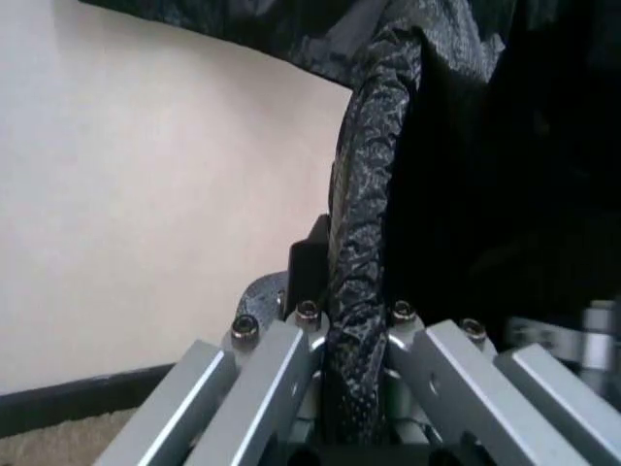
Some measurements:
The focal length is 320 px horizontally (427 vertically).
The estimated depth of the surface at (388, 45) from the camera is 0.108 metres.
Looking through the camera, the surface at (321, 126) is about 0.411 metres away.
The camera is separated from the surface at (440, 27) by 0.110 metres.
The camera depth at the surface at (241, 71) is 0.342 metres.
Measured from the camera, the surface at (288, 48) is 0.302 metres away.
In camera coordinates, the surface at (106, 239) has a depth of 0.352 metres.
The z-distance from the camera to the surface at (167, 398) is 0.069 metres.
